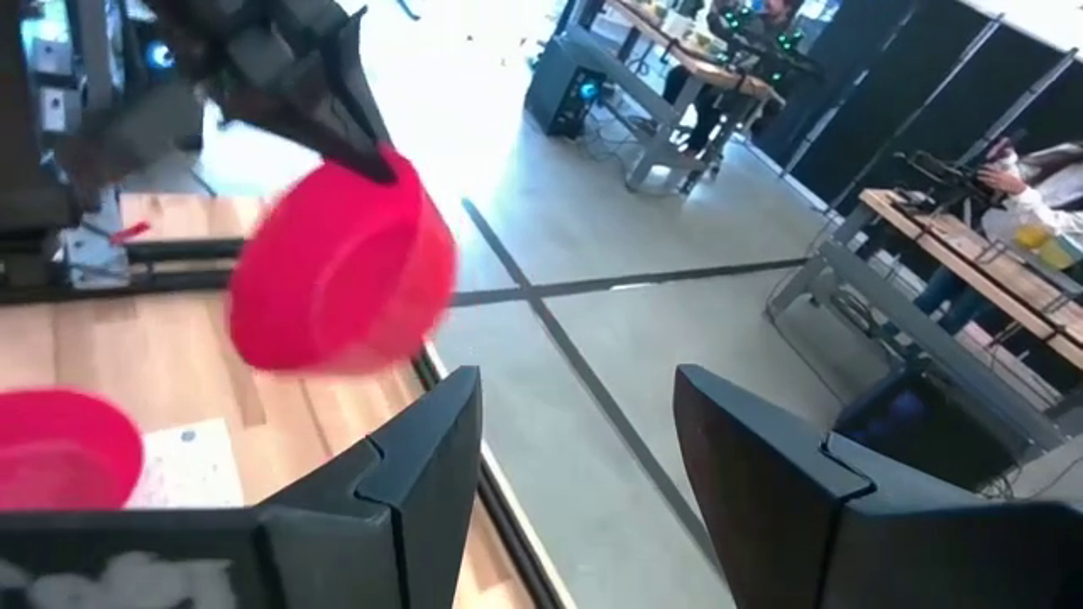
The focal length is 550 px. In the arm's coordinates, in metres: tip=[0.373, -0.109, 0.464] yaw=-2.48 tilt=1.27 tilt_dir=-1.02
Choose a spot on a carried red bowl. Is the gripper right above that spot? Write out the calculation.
Carried red bowl: at (347, 278)
Spot straight below the gripper: below the image
Gap right in the image ≈ -0.075 m
Gap up in the image ≈ 0.165 m
Image right, in the arm's axes = (cos(yaw), sin(yaw)) = (cos(-2.48), sin(-2.48)) = (-0.789, -0.614)
Image up, in the arm's axes = (-sin(yaw), cos(yaw)) = (0.614, -0.789)
Move = gap right · image right + gap up · image up = -0.075 · (-0.789, -0.614) + 0.165 · (0.614, -0.789) = (0.160, -0.084) m
Goal = tip + move = (0.373, -0.109) + (0.160, -0.084) = (0.533, -0.193) m
Length of the move = √(0.160² + (-0.084)²) = 0.181 m
Lined up (within 0.02 m)? 0.181 ≥ 0.02, so no
